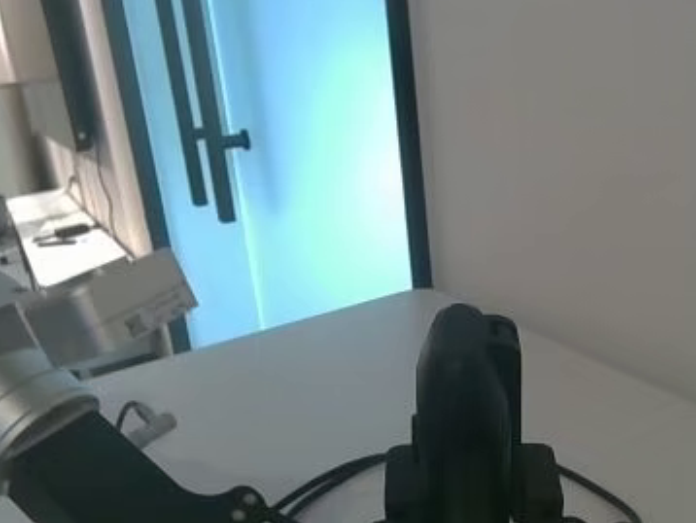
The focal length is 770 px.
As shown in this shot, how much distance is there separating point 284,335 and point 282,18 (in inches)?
22.34

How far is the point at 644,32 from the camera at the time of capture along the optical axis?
54.6 cm

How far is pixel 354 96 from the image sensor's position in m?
0.99

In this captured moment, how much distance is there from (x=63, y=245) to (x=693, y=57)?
100.12 inches

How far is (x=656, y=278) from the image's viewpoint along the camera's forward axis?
592 mm

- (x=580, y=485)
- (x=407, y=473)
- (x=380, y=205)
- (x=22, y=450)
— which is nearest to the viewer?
(x=407, y=473)

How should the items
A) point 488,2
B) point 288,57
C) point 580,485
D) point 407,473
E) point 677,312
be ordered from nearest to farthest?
point 407,473 → point 580,485 → point 677,312 → point 488,2 → point 288,57

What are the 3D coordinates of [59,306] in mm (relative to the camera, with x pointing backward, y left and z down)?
(-256, 92, 15)

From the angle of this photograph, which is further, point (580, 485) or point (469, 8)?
point (469, 8)

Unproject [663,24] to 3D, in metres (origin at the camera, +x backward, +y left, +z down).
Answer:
(-0.528, -0.224, -0.169)

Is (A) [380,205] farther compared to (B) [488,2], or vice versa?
(A) [380,205]

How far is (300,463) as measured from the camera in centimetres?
53.6

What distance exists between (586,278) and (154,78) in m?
1.48

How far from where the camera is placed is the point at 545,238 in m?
0.70

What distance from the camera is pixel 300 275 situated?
1.32 m

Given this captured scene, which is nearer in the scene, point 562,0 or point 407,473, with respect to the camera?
point 407,473

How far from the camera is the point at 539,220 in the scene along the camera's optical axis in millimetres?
703

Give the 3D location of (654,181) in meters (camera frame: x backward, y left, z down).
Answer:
(-0.571, -0.236, -0.062)

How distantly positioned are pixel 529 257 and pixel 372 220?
331mm

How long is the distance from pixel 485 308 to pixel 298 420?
298 mm

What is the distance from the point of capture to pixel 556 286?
70.2 centimetres

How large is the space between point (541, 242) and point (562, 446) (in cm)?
24.2

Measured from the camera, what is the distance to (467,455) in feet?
0.49
